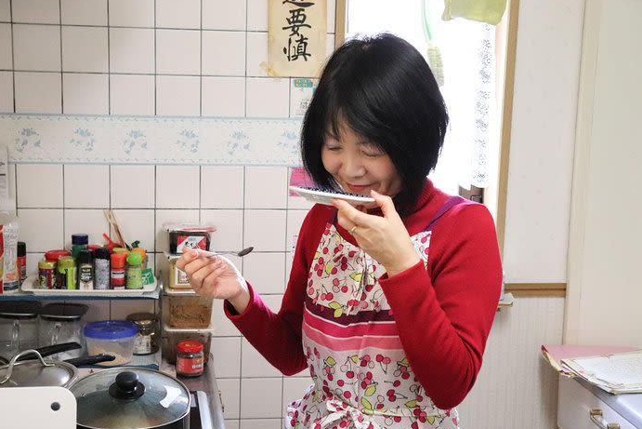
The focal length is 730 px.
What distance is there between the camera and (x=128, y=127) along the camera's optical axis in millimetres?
2243

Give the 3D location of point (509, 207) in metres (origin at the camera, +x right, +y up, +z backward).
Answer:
(0.64, 0.03, -2.46)

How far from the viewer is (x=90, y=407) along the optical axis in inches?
47.9

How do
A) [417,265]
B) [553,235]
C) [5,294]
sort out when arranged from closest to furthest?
[417,265], [5,294], [553,235]

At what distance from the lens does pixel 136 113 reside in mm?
2241

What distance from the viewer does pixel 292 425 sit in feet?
4.43

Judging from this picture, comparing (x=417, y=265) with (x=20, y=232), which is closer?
(x=417, y=265)

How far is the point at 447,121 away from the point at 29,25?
4.92ft

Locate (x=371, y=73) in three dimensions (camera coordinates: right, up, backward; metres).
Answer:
(0.08, 0.22, -1.13)

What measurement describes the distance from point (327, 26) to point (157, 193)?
75 cm

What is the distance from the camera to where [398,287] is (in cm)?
101

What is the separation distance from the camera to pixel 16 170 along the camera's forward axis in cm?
221

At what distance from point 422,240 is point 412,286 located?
18 centimetres

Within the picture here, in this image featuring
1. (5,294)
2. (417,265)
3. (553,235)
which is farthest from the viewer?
(553,235)

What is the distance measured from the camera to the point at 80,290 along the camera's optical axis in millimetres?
2099

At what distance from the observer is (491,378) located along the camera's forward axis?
2531mm

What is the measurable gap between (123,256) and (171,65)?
23.8 inches

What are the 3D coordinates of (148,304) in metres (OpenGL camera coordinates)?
(-0.55, -0.29, -2.32)

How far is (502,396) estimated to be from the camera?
2545 mm

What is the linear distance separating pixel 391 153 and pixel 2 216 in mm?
1463

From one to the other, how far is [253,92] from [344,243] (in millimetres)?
1123

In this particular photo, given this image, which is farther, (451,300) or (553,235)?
(553,235)

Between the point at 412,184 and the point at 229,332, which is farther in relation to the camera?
the point at 229,332
